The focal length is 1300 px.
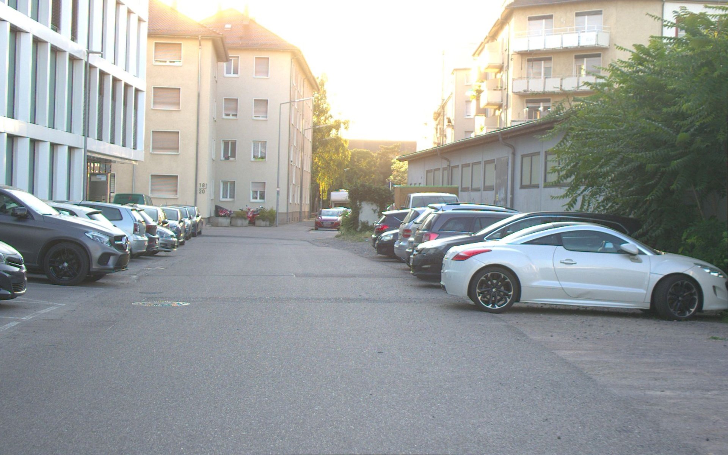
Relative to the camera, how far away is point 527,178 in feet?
132

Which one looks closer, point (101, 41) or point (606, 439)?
point (606, 439)

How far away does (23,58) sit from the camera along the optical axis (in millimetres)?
42393

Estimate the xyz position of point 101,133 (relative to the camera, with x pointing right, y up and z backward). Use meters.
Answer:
(-10.64, 3.64, -53.09)

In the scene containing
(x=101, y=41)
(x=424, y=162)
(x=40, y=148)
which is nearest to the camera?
(x=40, y=148)

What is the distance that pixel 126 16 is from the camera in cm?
5605

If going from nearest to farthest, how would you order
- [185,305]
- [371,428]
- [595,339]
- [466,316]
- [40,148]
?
[371,428] → [595,339] → [466,316] → [185,305] → [40,148]

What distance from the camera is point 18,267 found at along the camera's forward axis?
1748 centimetres

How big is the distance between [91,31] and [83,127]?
12.3 feet

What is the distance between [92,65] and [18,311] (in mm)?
34881

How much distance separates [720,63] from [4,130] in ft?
86.7

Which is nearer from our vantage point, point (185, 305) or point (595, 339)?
point (595, 339)

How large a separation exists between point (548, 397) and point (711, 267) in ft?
29.5

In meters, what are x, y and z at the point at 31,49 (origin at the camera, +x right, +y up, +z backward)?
(-10.79, 5.63, -42.45)

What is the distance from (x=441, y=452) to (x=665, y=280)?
11.3 meters

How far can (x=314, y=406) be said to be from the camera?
9.65m

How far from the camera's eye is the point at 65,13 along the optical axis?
45347mm

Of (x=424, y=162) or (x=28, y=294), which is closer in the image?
(x=28, y=294)

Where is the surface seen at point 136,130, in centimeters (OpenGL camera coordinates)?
(-1052, 430, -6067)

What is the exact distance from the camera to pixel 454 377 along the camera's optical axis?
1136 centimetres

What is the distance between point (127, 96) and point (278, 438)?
51439 millimetres

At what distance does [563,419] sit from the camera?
919 centimetres

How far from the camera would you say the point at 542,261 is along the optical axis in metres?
18.6
